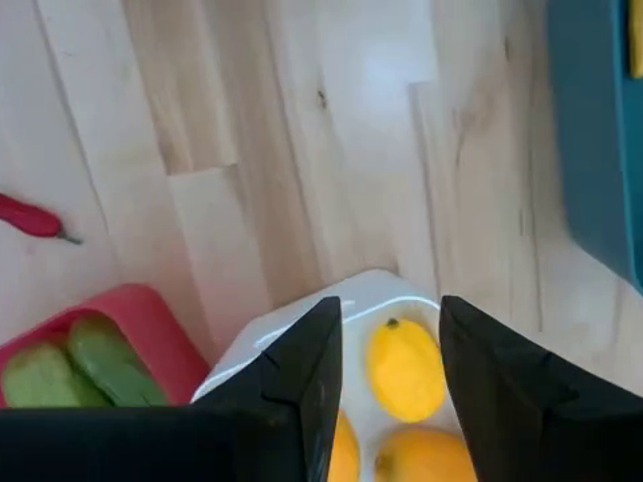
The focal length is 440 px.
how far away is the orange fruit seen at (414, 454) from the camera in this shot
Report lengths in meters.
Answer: 0.276 m.
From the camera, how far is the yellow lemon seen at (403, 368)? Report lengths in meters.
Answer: 0.261 m.
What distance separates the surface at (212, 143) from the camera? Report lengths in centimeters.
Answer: 26.9 cm.
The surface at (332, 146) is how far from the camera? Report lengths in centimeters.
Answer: 27.1 cm.
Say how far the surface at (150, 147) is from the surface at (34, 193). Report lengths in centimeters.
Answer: 7.6 cm.
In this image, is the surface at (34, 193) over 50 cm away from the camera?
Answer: No.
